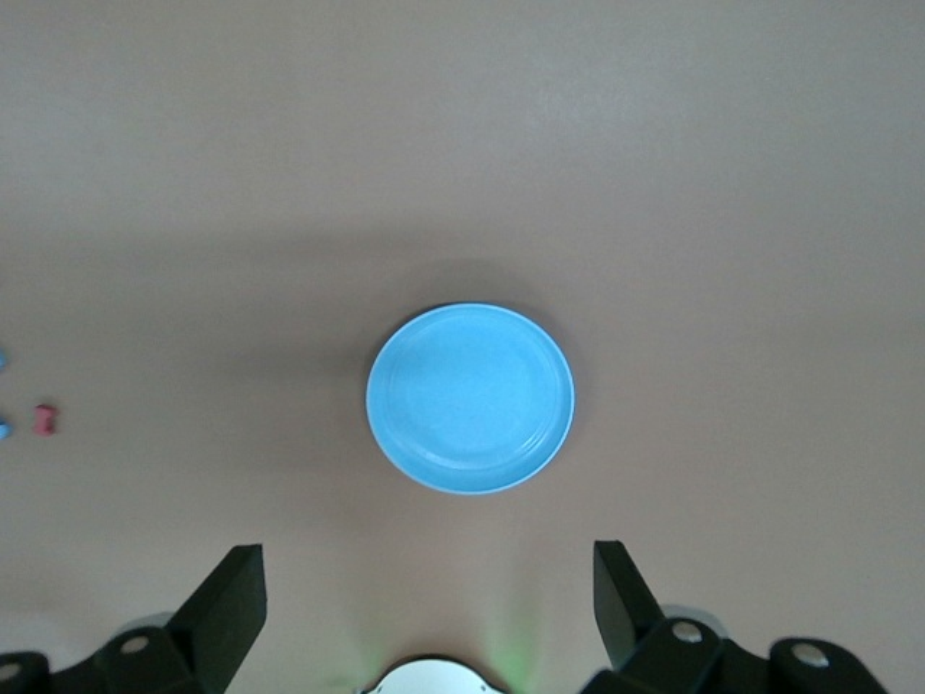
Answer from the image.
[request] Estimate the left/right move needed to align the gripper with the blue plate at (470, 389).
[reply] 1.9 centimetres to the right or so.
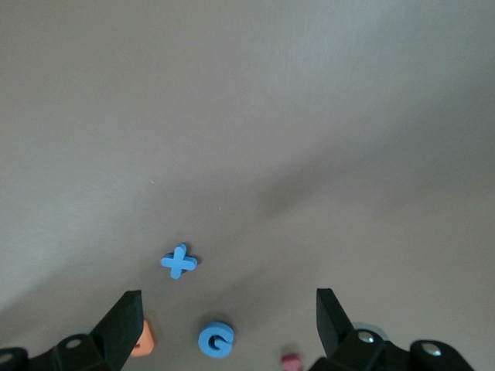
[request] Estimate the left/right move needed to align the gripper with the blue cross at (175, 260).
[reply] 5.2 centimetres to the left or so.
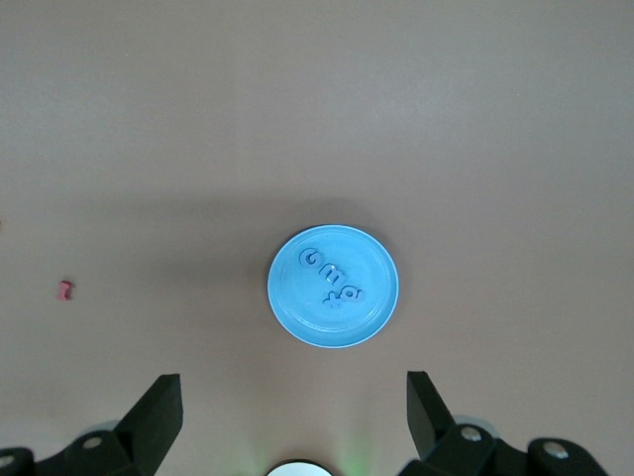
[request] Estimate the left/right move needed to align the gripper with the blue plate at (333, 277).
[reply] 3.6 centimetres to the right or so.
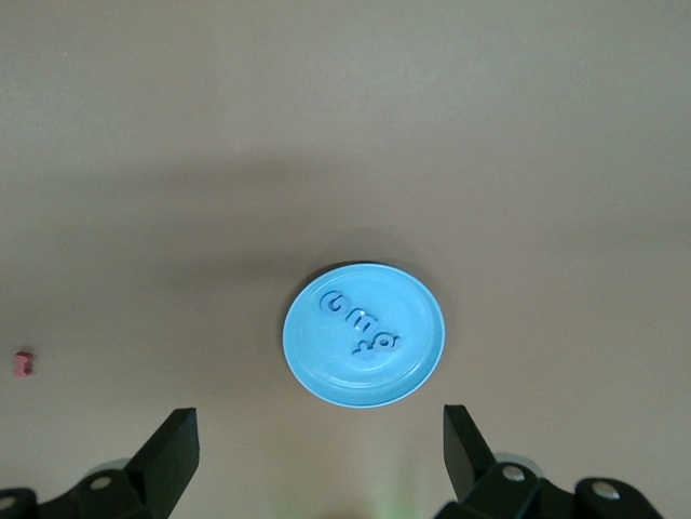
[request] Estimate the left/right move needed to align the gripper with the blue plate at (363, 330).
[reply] 3.3 centimetres to the right or so.
